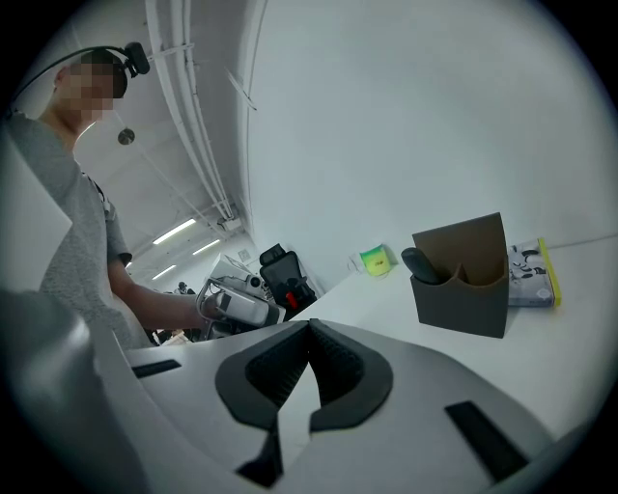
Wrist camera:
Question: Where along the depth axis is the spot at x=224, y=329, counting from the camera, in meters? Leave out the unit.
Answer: 0.177

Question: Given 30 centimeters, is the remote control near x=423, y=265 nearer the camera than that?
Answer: Yes

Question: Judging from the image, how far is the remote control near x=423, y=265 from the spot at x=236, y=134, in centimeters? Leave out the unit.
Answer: 226.8

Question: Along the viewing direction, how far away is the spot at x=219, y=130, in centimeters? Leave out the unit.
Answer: 165.8

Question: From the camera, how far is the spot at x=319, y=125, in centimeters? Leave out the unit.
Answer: 48.1

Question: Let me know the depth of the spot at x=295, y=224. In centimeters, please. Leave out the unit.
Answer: 120.0

